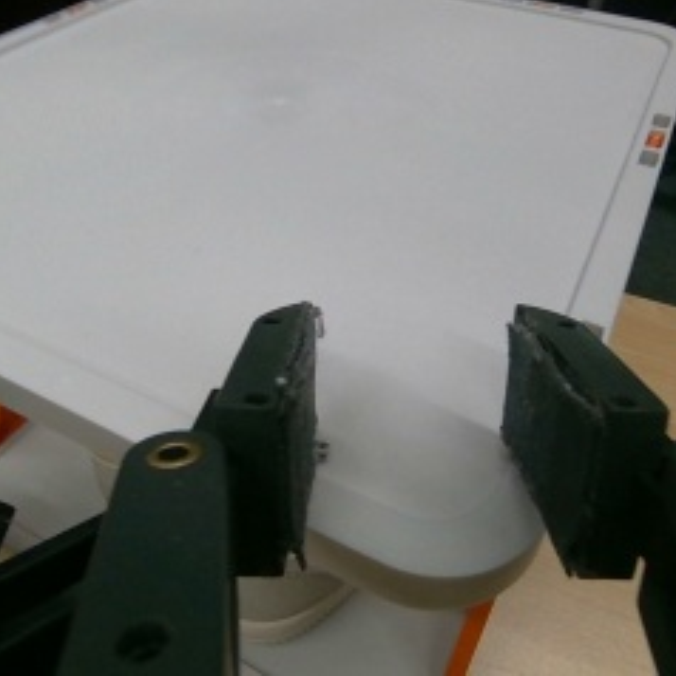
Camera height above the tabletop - 26.2 cm.
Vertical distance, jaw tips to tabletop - 17.7 cm.
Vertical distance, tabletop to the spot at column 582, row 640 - 0.0 cm.
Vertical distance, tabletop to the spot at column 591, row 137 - 16.8 cm.
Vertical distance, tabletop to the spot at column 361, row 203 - 16.7 cm.
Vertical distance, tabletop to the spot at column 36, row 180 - 16.9 cm.
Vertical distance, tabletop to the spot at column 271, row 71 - 16.8 cm.
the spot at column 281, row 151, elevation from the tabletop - 16.8 cm.
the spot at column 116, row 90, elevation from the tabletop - 16.8 cm.
